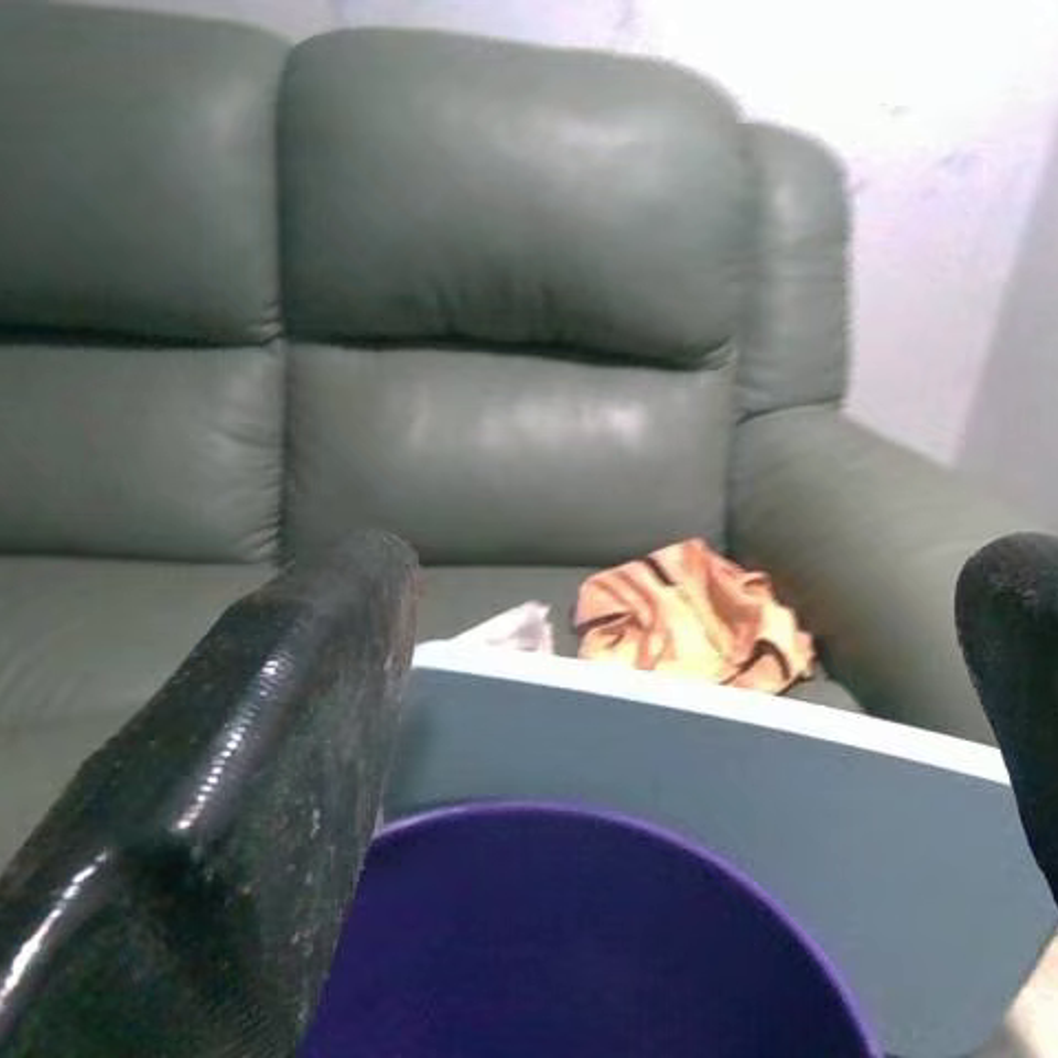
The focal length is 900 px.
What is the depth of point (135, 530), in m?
0.91
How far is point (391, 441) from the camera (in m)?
0.94
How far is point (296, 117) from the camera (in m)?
0.92
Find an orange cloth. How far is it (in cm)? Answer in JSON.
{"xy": [679, 611], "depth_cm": 87.7}
